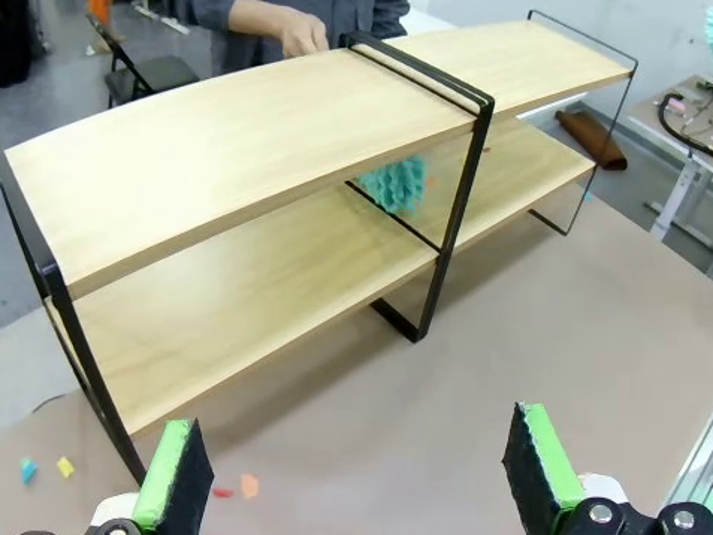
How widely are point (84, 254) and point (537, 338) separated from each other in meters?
0.636

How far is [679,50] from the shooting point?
2.555 meters

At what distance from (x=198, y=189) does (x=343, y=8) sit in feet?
2.358

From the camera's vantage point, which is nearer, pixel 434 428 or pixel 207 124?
pixel 207 124

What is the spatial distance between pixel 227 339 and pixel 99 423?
23.7 cm

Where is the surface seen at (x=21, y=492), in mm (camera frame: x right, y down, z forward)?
(-386, 255, 502)

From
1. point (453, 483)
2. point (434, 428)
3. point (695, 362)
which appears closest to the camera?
point (453, 483)

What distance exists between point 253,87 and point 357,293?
0.770ft

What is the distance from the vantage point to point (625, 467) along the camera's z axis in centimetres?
61.7

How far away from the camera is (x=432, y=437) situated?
2.066 feet

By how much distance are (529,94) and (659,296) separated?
51.4 cm

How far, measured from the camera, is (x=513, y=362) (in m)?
0.728

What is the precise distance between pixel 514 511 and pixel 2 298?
1.989 metres

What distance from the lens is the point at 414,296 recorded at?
31.42 inches

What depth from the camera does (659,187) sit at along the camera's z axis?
109.73 inches

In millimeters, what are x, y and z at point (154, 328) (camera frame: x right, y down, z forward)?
(-197, 58, 502)

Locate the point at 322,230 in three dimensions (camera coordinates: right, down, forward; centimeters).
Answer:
(-4.0, -4.3, 63.4)

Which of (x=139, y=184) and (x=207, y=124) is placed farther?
(x=207, y=124)

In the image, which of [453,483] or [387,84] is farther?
[453,483]

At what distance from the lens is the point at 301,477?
574mm

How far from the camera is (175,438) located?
12.5 centimetres

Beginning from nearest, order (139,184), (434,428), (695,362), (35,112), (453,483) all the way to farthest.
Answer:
(139,184), (453,483), (434,428), (695,362), (35,112)

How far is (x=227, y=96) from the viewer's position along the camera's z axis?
0.482 metres
